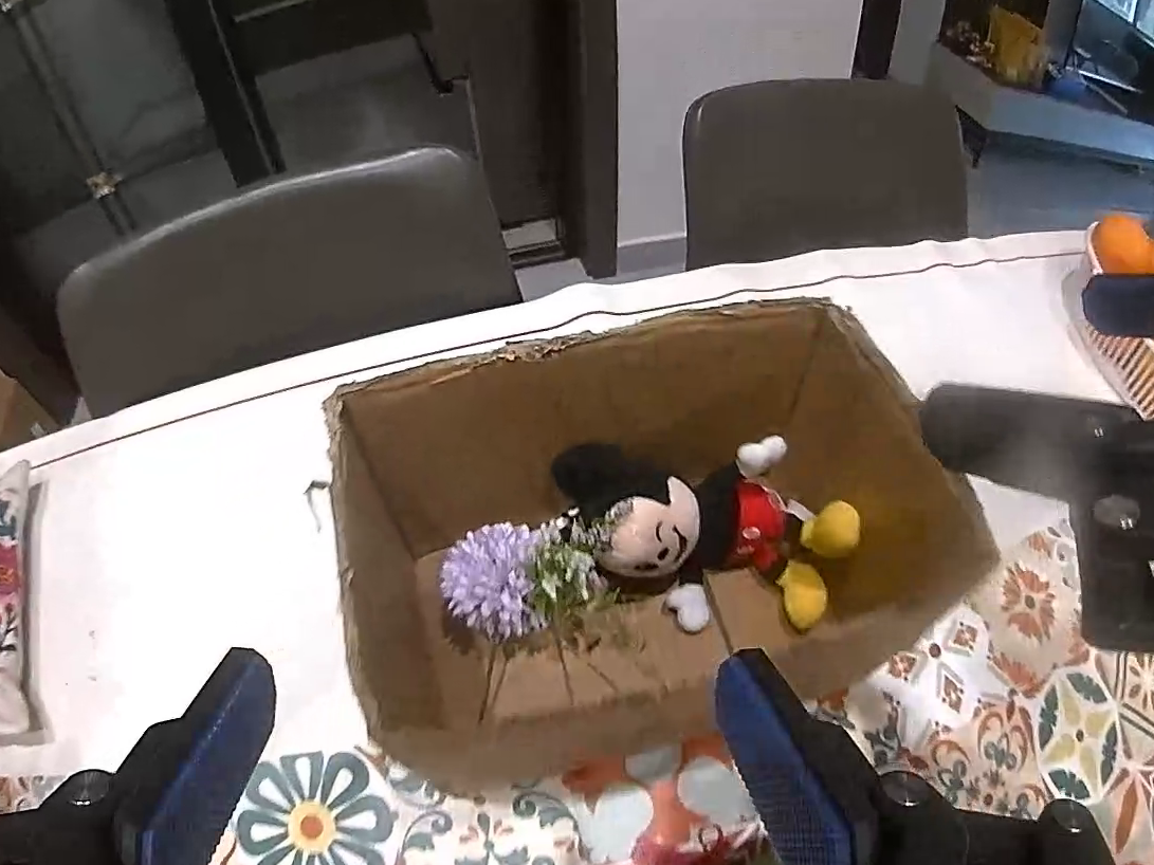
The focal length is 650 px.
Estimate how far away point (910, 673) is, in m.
0.311
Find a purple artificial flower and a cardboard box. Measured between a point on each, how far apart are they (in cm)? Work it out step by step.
Purple artificial flower: pixel (488, 569), depth ≈ 29.9 cm
Cardboard box: pixel (440, 449), depth ≈ 29.5 cm
Difference in the image plane ≈ 5.9 cm
Depth difference = 29.9 - 29.5 = 0.4 cm
Distance = √(difference in the image plane² + depth difference²) = √(5.9² + 0.4²) = 5.9 cm
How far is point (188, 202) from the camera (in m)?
1.246
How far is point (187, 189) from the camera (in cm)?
122.3
